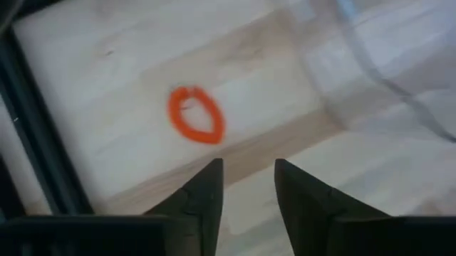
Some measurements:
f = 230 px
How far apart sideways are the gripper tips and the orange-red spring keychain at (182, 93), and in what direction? 5.6 cm left
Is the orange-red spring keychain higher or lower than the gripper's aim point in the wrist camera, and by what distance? 1.3 cm up
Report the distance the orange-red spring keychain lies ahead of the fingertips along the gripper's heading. 12.4 cm
